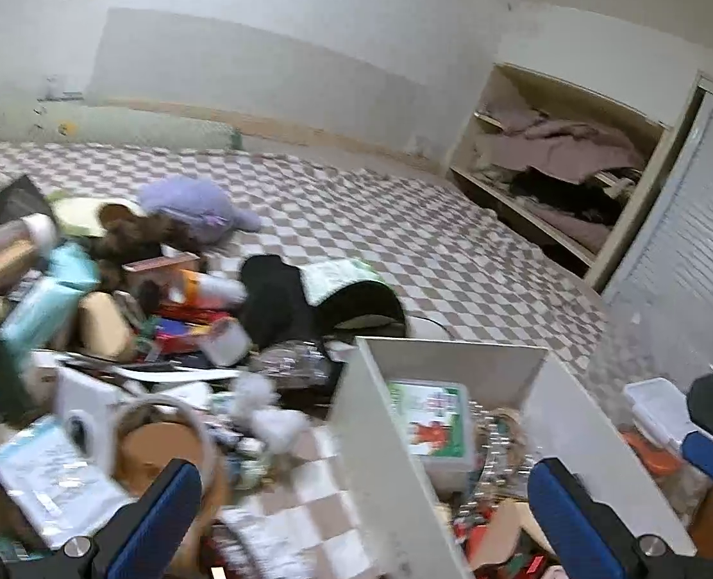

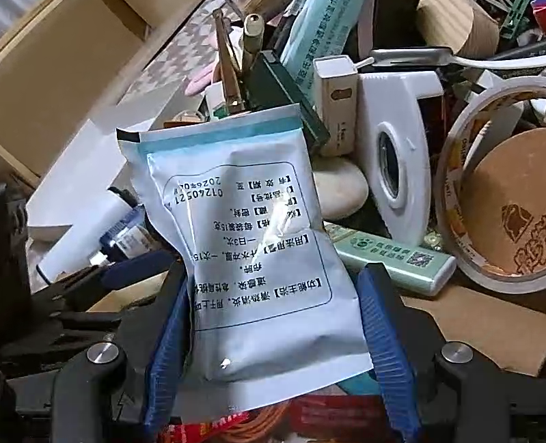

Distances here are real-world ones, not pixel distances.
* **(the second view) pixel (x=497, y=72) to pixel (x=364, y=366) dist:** 17.3 centimetres
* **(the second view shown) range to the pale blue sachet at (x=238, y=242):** 11.5 centimetres
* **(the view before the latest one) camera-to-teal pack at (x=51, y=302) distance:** 23.1 centimetres
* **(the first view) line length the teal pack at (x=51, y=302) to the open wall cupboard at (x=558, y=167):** 134.6 centimetres
